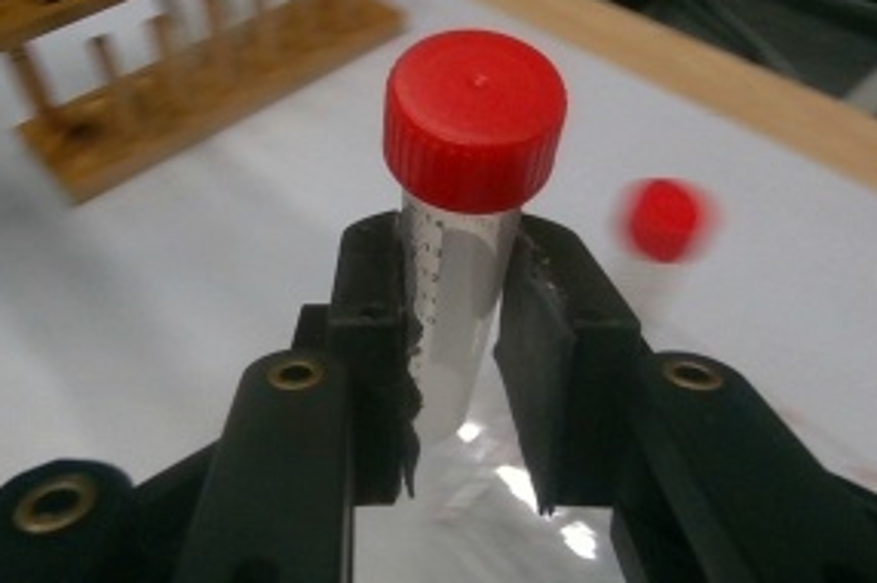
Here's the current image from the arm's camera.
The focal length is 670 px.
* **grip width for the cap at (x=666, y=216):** 18 mm
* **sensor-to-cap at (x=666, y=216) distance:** 162 mm
